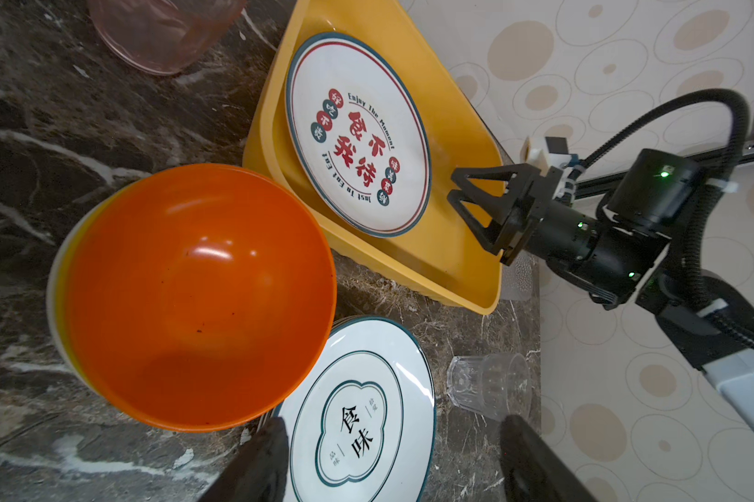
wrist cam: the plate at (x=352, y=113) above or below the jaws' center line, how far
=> up 7.0 cm
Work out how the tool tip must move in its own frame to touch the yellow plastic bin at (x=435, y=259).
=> right 6.5 cm, then down 10.8 cm, then forward 32.7 cm
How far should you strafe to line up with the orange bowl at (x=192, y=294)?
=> left 11.1 cm
